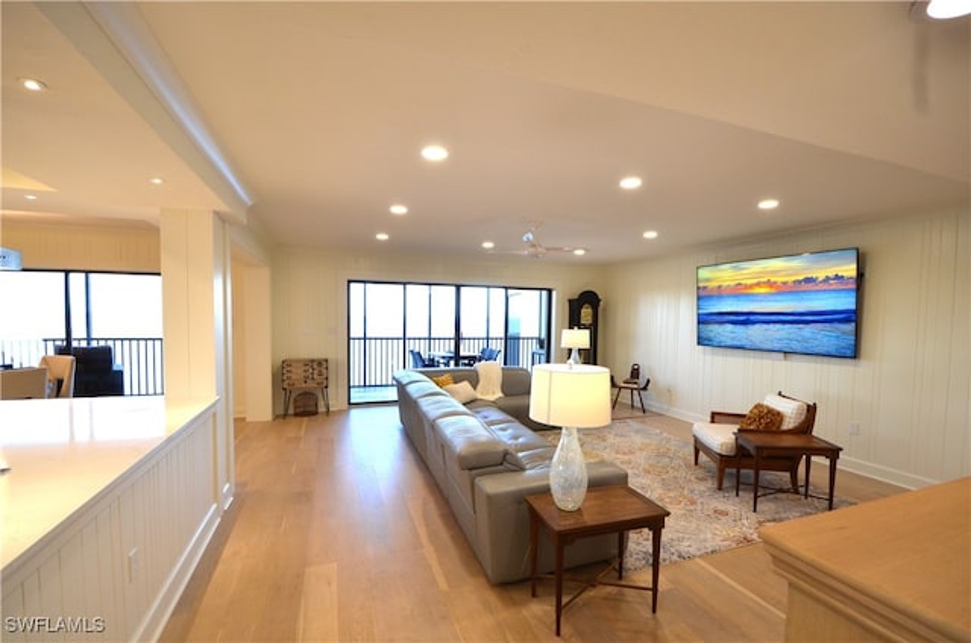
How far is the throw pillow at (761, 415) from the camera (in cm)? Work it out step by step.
Edge pixels: (744, 416), (783, 420)
Actual size ≈ 35.7 cm
Size in the image = sqrt((783 - 744)^2 + (420 - 416)^2) = 39 px
Focal length ≈ 400 px
Depth = focal length * actual size / size in the image = 400 * 35.7 / 39 = 366.2 cm
